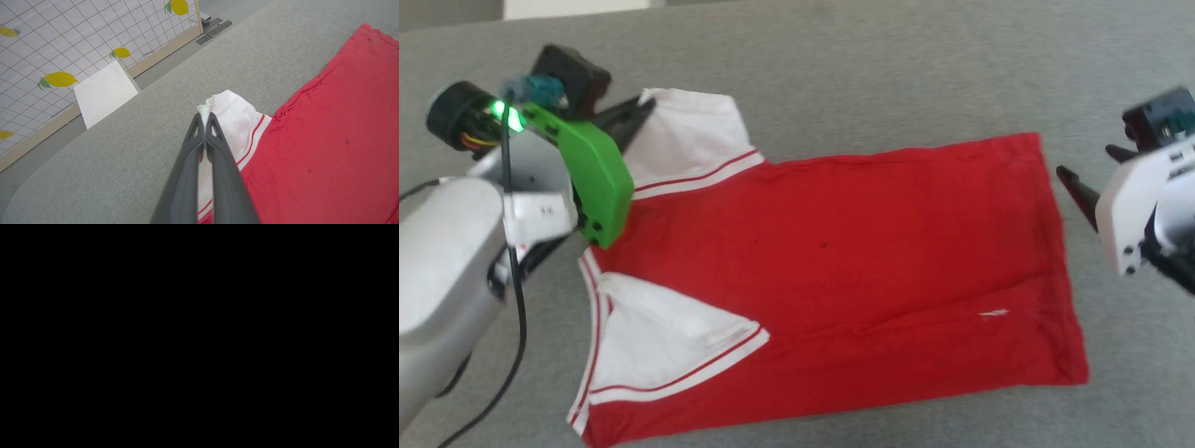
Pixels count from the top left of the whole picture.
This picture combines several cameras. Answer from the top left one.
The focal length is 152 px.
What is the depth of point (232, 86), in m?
0.252
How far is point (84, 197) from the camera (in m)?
0.213
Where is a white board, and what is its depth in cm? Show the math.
Pixel: (104, 93)
Endpoints: (80, 108), (129, 75)
Size in pixels = sqrt((129 - 80)**2 + (108 - 75)**2) = 59 px
Actual size ~ 23.6 cm
Distance = focal length * actual size / size in pixels = 152 * 23.6 / 59 = 60.8 cm
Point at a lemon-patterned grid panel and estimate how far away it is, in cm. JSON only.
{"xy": [62, 46], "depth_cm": 53.1}
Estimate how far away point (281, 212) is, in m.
0.161
